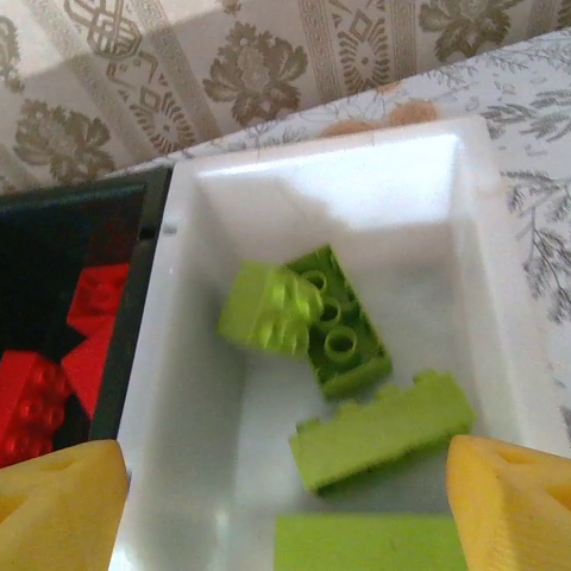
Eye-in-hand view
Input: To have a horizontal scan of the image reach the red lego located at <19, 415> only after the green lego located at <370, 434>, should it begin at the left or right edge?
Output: Right.
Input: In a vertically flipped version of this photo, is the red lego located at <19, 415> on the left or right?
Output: Left.
